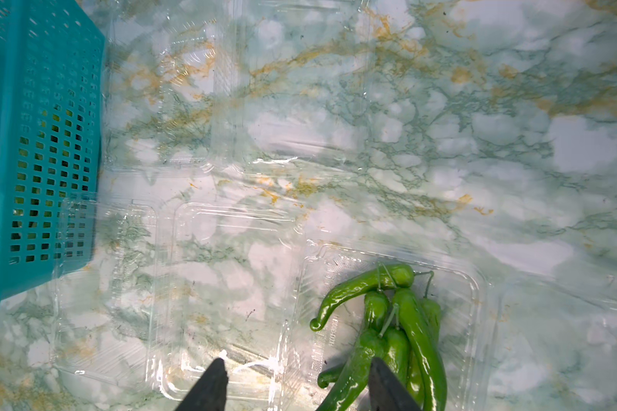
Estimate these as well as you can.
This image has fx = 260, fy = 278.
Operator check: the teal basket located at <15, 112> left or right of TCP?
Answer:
Left
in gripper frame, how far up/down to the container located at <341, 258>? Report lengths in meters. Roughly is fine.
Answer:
0.05 m down
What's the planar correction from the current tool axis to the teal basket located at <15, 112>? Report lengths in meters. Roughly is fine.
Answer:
0.24 m left / 0.07 m up
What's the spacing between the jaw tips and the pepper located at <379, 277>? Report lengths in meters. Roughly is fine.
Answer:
0.15 m
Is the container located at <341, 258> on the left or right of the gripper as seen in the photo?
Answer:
Right
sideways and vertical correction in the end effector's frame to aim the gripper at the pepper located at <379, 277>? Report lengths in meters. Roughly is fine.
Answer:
0.08 m right / 0.05 m down
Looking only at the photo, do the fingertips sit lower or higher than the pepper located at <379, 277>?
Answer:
Lower
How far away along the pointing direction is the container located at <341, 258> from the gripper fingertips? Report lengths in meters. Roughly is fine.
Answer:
0.14 m
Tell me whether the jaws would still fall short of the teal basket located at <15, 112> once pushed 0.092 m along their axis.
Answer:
Yes
